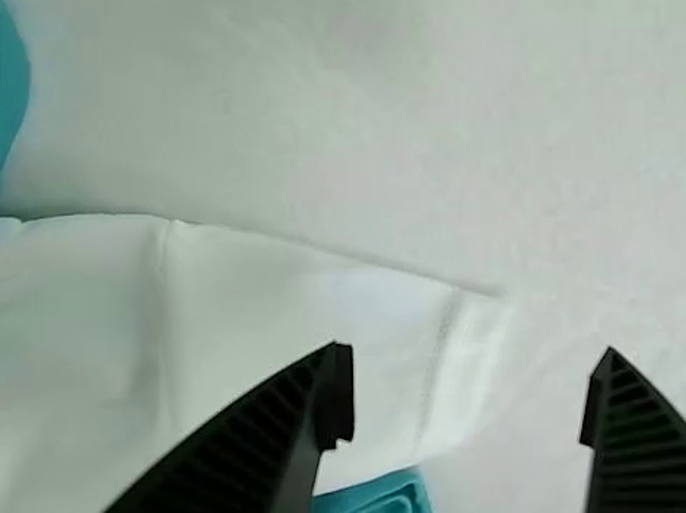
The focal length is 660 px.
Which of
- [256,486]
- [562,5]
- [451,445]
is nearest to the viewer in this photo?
[256,486]

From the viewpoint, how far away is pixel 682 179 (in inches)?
7.53

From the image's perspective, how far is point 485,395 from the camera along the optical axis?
0.21 meters

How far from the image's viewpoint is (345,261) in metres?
0.20

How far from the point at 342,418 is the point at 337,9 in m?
0.12

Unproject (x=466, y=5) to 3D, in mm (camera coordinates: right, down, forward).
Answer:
(35, -71, 186)

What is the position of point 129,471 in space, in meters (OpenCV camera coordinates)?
(-0.062, 0.063, 0.195)

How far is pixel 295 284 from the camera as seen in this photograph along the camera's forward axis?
0.667ft

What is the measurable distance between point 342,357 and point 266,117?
0.313 ft

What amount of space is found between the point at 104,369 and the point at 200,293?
3.3 cm

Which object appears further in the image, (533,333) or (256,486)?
(533,333)

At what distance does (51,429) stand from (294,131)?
0.355 feet

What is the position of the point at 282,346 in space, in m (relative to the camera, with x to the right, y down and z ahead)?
(-0.019, 0.028, 0.204)

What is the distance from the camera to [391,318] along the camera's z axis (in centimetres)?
20.5

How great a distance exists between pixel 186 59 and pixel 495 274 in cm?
11.2

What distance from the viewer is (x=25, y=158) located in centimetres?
20.6

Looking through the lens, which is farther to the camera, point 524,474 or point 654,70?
point 524,474

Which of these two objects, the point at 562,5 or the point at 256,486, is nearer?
the point at 256,486

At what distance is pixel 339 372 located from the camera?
0.404 feet

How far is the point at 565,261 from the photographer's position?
0.653ft

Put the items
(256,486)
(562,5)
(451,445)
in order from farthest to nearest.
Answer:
(451,445), (562,5), (256,486)

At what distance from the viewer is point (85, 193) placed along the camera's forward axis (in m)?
0.21

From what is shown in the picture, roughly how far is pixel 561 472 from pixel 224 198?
0.14m
